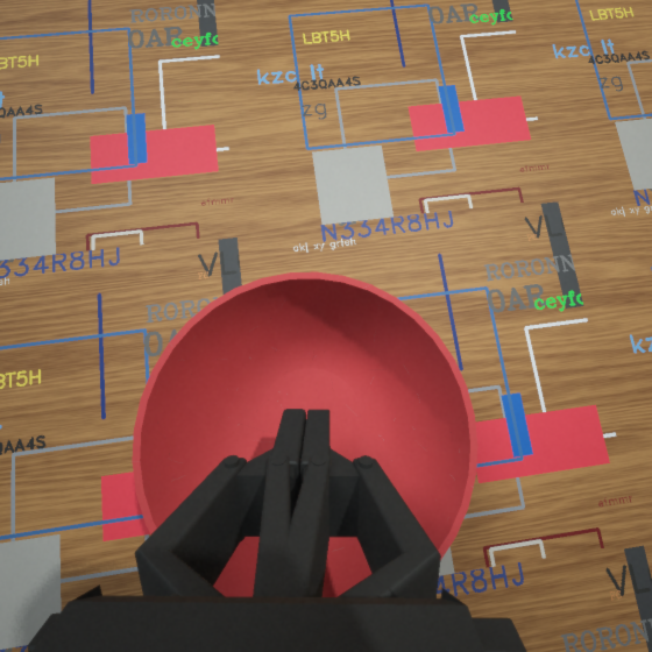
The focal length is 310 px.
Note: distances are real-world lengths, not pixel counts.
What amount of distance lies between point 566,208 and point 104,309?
0.925 feet

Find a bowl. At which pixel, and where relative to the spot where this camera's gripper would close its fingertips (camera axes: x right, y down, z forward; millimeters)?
(307, 366), offset (-2, -26, 34)

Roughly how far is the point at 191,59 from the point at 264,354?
196mm

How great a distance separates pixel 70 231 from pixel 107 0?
0.16m

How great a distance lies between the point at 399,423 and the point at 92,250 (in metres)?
0.20

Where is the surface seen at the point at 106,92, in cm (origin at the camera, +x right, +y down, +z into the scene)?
(-13.7, -14.6, 19.7)

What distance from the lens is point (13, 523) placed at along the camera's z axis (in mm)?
161

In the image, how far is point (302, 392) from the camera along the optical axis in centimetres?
17.0

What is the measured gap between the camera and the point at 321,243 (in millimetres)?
187

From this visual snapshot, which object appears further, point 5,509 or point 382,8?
point 382,8

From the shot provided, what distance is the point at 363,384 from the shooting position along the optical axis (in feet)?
0.56

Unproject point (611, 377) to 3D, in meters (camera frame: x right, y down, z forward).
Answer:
(0.164, 0.030, 0.181)

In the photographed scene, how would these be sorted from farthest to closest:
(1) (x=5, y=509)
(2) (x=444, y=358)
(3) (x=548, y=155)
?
(3) (x=548, y=155)
(1) (x=5, y=509)
(2) (x=444, y=358)

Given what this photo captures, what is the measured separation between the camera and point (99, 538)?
161 mm

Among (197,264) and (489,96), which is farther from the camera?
(489,96)

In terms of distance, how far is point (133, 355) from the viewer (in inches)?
6.87

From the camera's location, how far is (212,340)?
146 millimetres

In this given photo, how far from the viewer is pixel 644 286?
18.9cm
